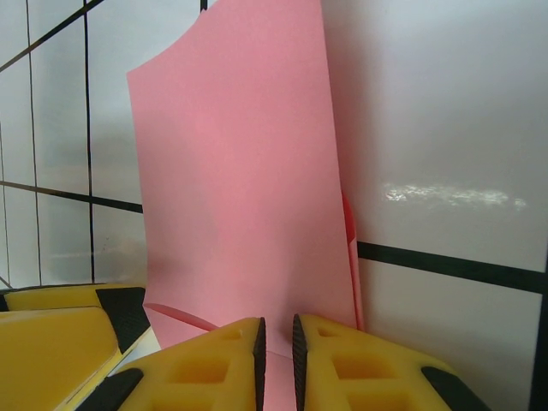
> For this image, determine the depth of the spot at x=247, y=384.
Roughly 62 mm from the viewpoint.
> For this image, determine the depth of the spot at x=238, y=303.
Roughly 109 mm from the viewpoint.
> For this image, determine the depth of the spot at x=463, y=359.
Roughly 69 mm from the viewpoint.
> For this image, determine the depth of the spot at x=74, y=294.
Roughly 141 mm from the viewpoint.
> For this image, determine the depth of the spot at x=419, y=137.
Roughly 72 mm from the viewpoint.
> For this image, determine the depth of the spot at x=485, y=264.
Roughly 66 mm from the viewpoint.
